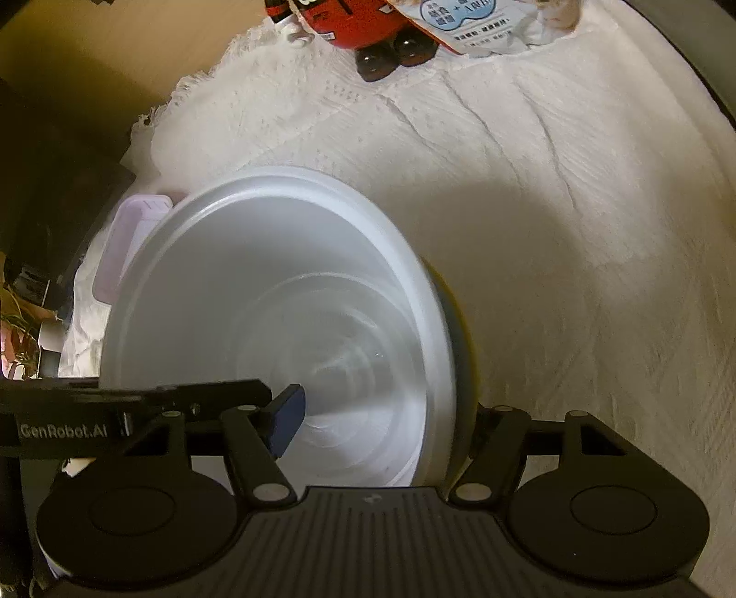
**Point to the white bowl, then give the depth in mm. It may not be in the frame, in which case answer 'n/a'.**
(258, 322), 153 millimeters

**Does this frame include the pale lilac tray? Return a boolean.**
true

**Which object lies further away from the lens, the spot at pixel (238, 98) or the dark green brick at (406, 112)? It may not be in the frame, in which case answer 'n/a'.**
n/a

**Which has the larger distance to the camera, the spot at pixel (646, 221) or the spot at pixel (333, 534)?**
the spot at pixel (646, 221)

